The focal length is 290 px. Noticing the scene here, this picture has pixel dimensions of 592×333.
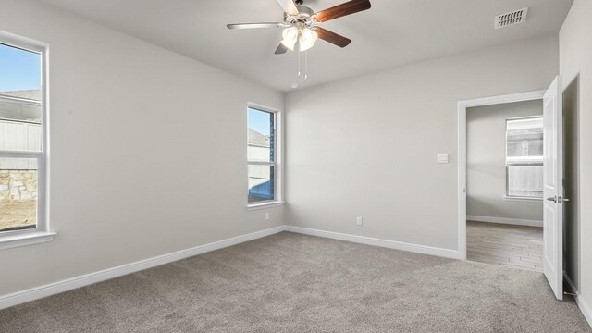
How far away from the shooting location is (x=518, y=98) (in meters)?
3.36

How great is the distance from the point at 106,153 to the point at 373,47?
3185 millimetres

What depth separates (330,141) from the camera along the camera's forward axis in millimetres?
4844

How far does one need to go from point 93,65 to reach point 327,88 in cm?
321

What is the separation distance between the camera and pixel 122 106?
10.3ft

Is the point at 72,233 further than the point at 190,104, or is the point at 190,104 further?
the point at 190,104

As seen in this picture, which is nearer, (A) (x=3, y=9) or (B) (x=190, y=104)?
(A) (x=3, y=9)

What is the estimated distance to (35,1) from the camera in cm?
255

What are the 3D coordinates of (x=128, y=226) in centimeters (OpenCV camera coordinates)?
(-185, 66, 322)

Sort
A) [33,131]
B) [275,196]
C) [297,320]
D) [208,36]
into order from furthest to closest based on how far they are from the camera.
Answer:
[275,196]
[208,36]
[33,131]
[297,320]

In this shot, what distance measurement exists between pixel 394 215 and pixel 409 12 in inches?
104

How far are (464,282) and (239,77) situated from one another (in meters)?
3.94

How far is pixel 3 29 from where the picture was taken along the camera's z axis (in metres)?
2.40

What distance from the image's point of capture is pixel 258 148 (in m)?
5.04

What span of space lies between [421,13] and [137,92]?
3.06m

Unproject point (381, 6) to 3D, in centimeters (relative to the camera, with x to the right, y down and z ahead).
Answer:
(77, -143, 262)

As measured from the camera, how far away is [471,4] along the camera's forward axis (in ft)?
8.48

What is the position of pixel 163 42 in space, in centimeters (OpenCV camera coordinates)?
(-151, -142, 334)

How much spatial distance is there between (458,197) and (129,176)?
3.92 metres

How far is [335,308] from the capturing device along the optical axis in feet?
7.91

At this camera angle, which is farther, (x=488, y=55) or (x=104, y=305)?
(x=488, y=55)

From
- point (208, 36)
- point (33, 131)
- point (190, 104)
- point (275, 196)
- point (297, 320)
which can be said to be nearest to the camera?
point (297, 320)

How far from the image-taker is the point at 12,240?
2.42 metres
